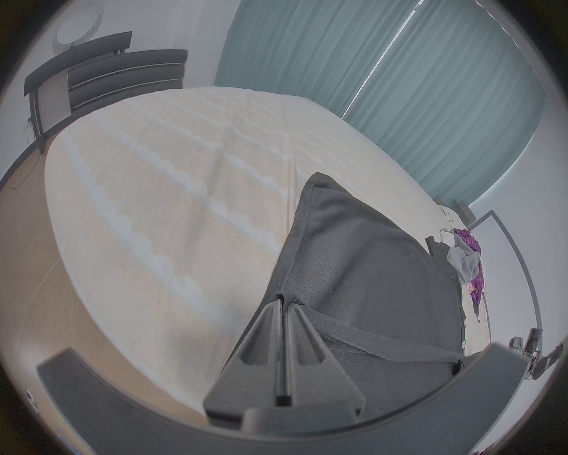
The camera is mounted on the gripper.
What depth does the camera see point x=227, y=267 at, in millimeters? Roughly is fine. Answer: 121mm
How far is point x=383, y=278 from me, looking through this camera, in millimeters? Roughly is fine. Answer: 173mm
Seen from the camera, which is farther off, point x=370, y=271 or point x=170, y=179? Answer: point x=370, y=271
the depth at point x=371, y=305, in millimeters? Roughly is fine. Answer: 144mm
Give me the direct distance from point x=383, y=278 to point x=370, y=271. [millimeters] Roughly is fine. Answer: 25mm
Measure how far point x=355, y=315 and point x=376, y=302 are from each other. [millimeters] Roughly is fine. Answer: 41mm
